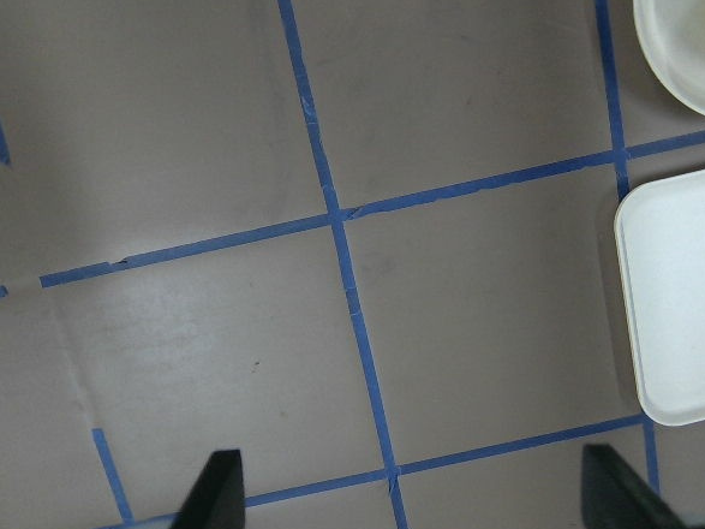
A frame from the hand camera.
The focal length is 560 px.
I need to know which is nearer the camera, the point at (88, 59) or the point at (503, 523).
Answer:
I'd say the point at (88, 59).
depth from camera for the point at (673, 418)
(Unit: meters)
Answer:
Maybe 0.499 m.
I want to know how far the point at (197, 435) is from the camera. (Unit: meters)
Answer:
0.503 m, roughly.
